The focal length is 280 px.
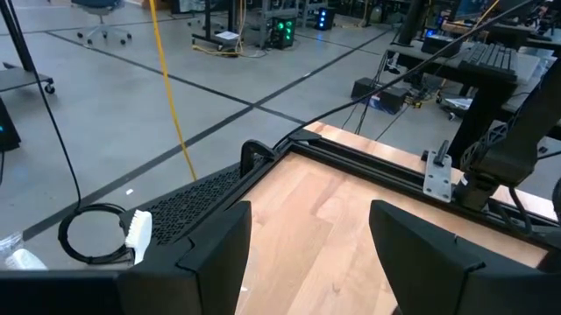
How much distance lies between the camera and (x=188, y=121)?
7.808 ft

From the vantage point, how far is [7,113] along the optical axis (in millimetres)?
1720

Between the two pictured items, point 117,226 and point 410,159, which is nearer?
point 410,159

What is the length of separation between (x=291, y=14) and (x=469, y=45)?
420.8 cm

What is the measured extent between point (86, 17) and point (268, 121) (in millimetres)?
4060

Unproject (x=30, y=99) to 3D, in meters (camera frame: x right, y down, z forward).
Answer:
(-2.092, -0.505, 2.324)

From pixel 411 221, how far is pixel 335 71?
4.144 meters

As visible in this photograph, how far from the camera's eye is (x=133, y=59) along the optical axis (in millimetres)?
3387

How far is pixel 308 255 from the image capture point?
0.409m

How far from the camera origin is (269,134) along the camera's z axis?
236.5 cm

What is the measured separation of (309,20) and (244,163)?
6.064 meters

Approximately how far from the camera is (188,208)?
81.5 cm

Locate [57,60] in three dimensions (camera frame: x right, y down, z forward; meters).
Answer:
(-2.462, -1.088, 3.065)

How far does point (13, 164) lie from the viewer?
65.97 inches

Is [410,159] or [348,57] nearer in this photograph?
[410,159]

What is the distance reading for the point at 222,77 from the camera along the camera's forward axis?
327.8 centimetres

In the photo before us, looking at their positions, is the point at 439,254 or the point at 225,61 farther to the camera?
the point at 225,61

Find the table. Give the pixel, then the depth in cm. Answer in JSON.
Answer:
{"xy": [312, 254], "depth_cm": 41.3}
